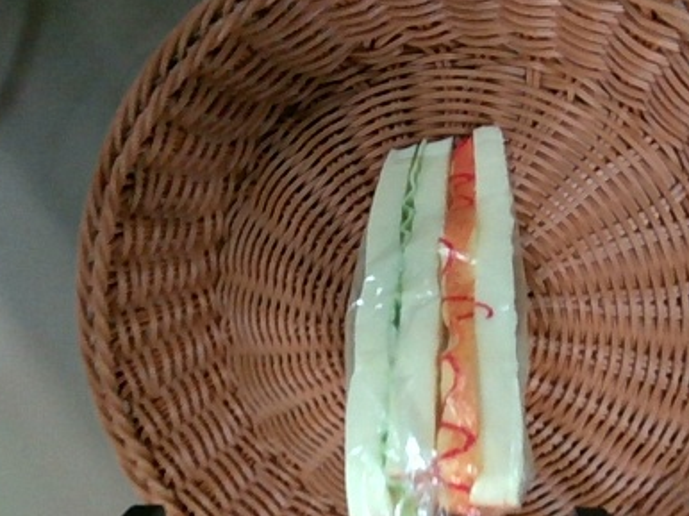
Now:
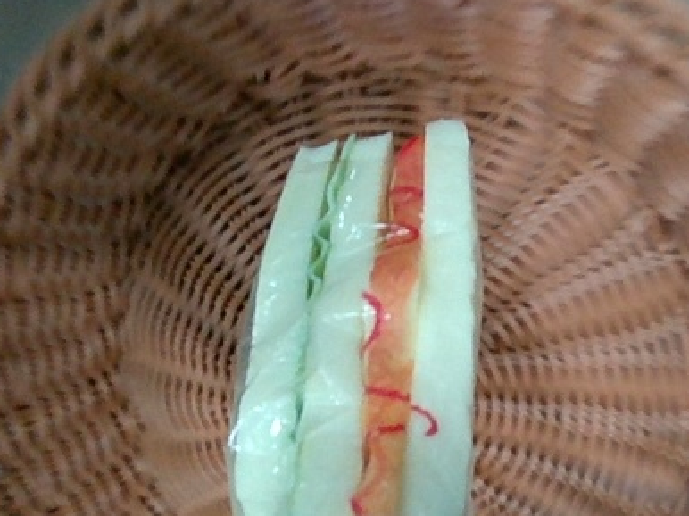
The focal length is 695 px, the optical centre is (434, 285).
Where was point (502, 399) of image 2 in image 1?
[548, 336]
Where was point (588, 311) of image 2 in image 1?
[628, 266]
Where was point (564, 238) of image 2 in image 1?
[614, 202]
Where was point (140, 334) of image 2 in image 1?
[238, 259]
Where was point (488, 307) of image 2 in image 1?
[543, 256]
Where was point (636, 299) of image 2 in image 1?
[670, 258]
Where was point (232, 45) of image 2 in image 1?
[350, 15]
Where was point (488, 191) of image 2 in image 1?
[553, 157]
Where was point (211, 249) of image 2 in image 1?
[309, 189]
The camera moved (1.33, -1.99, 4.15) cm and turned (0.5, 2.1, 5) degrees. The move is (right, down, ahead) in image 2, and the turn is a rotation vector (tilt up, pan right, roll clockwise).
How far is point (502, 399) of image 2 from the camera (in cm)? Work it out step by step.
Match in image 1: (548, 336)
Lens distortion: small
With the camera's turn undone = (548, 336) rotated by (-0.5, -2.1, -5) degrees = (526, 333)
Parallax in y = 333 - 399 = -66 px
Pixels from centre = 333 - 285 = 48 px
Depth = (focal length * move down - pixels from centre * move ahead) / parallax = (695 * (-1.99) - 48 * 4.15) / (-66) = (-1383.05 - 199.2) / (-66) = -1582.25 / (-66) = 24.0 cm
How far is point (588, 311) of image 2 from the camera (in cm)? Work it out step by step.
Match in image 1: (628, 266)
Lens distortion: small
With the camera's turn undone = (628, 266) rotated by (-0.5, -2.1, -5) degrees = (599, 257)
Parallax in y = 257 - 311 = -54 px
Pixels from centre = 257 - 285 = -28 px
Depth = (focal length * move down - pixels from centre * move ahead) / parallax = (695 * (-1.99) - (-28) * 4.15) / (-54) = (-1383.05 - (-116.2)) / (-54) = -1266.85 / (-54) = 23.5 cm
